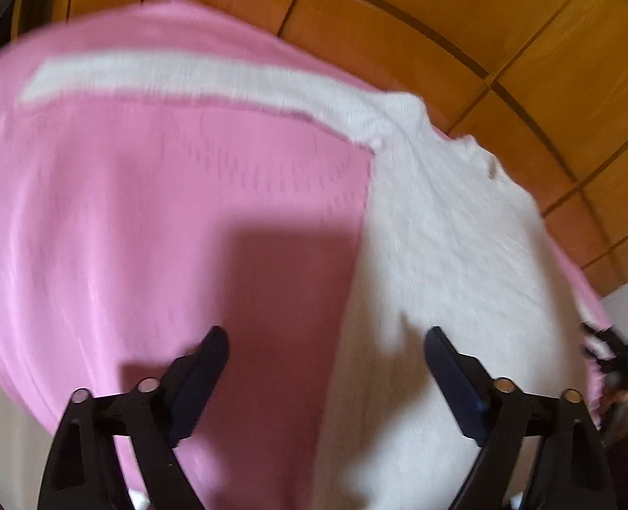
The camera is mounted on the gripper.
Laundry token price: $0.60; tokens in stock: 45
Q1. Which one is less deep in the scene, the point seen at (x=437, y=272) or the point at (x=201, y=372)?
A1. the point at (x=201, y=372)

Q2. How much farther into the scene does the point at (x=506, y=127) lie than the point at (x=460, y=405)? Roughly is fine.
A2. 33 centimeters

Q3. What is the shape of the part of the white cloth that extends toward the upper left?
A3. It is a long, narrow strip.

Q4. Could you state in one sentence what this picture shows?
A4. The picture shows a black robotic gripper positioned above pink and white fabrics, with orange-brown panels in the background.

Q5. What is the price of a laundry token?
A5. The price of a laundry token is $0.60.

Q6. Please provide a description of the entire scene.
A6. A pink fabric is spread across a surface, with a white cloth lying over part of it. Two black gripper fingers extend into view from the bottom of the picture, and shadows fall across the fabrics. Orange-brown panels with dark dividing lines are visible along the upper right.

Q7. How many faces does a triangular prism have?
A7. A triangular prism has five faces.

